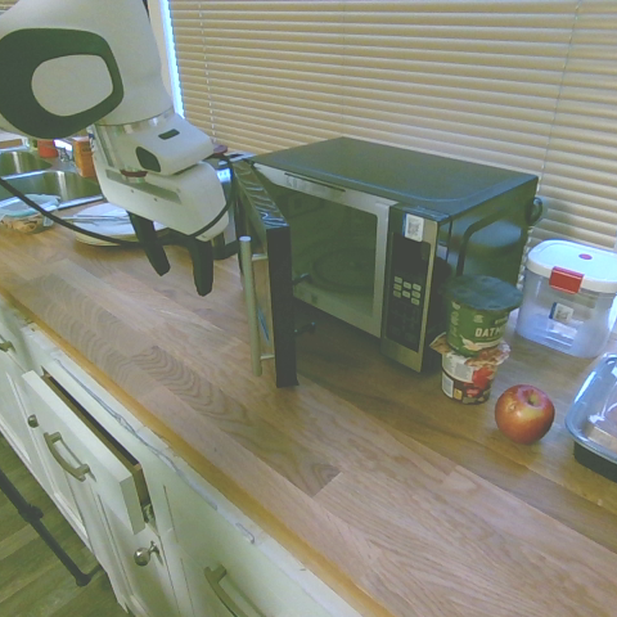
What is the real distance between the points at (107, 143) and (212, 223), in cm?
12.9
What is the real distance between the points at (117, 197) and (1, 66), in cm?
23.1
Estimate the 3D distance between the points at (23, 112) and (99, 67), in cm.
7.4
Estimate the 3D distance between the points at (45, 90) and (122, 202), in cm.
21.1
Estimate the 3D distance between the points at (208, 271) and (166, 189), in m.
0.119
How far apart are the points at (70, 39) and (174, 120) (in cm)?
13.0
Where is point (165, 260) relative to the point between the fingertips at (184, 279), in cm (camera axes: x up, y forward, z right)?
2.7, 1.5, -3.0
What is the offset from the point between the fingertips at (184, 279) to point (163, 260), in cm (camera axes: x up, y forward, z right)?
2.7, 1.4, -3.1
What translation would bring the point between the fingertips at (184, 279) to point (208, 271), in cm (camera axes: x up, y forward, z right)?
0.7, -4.0, 4.1
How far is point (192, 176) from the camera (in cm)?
51.4
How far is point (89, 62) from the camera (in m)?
0.428
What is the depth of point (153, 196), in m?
0.562
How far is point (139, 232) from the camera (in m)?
0.647
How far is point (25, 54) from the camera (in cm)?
39.5
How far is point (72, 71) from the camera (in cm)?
42.1
